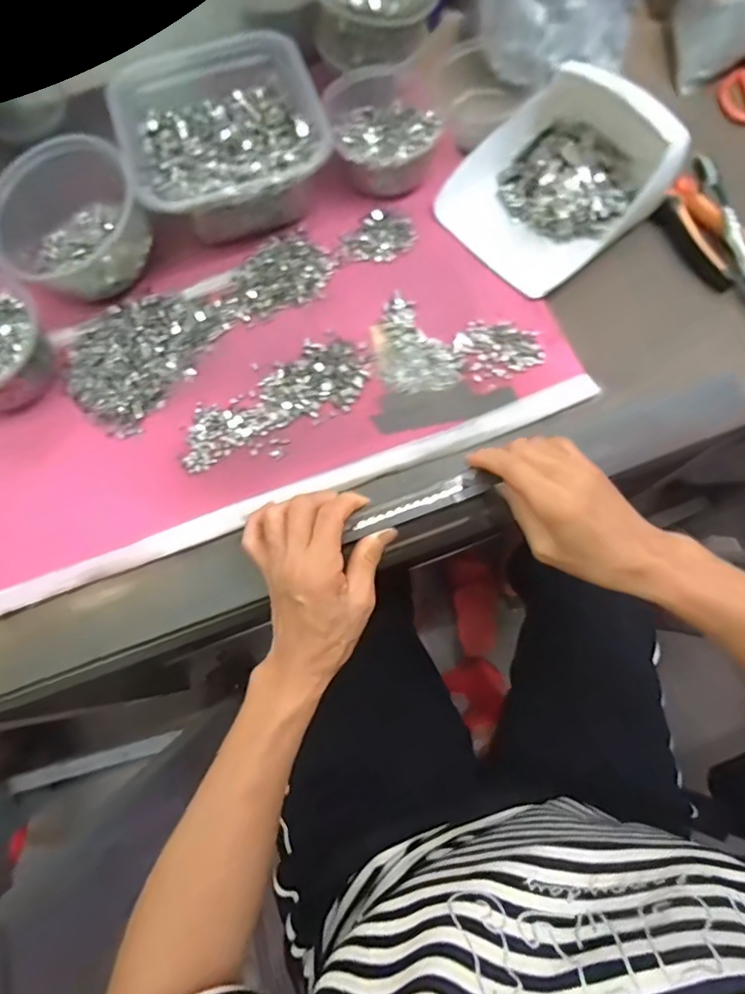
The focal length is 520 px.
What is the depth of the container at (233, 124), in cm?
48.3
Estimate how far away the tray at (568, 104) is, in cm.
46.7
